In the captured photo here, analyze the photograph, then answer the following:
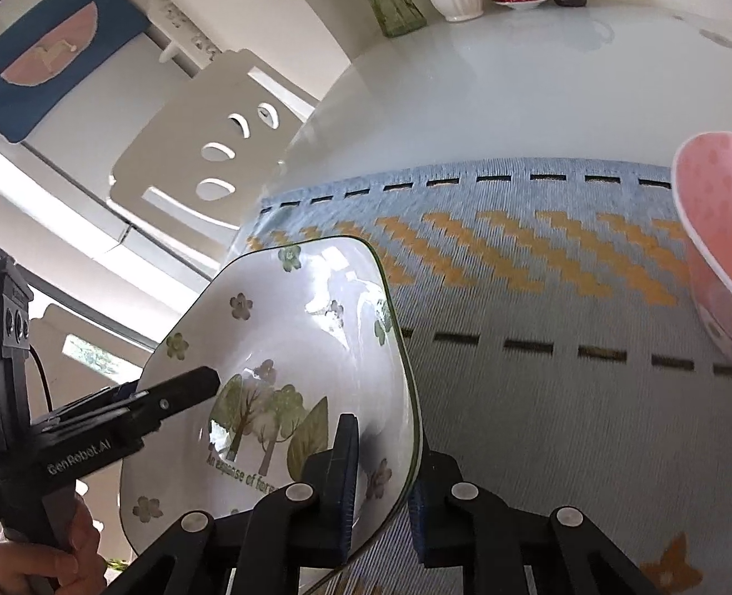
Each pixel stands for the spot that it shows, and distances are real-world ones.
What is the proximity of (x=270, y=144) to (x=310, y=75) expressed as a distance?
6.72 inches

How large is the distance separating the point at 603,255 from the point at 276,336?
17.6cm

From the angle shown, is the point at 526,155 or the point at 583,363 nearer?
the point at 583,363

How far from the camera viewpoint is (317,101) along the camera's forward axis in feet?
1.659

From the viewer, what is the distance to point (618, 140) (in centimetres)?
17.4

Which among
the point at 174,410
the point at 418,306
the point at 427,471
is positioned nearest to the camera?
the point at 427,471

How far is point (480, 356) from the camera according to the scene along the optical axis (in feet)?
0.512

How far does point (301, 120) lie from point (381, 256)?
0.419 m

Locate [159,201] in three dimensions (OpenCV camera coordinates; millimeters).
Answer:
(-259, -126, 365)

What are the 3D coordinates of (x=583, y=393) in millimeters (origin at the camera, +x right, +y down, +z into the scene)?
(94, 39, 122)

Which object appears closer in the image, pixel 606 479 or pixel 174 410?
pixel 606 479

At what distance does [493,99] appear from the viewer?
260 millimetres

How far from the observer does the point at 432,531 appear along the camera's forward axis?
0.062 meters

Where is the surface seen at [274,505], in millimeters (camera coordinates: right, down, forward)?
(-21, 47, 65)

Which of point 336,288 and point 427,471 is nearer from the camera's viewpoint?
point 427,471

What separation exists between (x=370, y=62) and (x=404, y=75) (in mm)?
144

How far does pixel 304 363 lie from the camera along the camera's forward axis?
15.6cm

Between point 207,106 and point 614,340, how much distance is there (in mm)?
522

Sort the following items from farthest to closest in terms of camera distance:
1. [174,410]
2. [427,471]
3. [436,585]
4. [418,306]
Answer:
1. [418,306]
2. [174,410]
3. [436,585]
4. [427,471]

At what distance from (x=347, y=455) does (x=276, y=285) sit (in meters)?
0.109

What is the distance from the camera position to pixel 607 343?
0.126 metres

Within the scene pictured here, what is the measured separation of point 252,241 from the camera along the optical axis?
321mm

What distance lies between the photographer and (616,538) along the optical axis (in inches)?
3.26
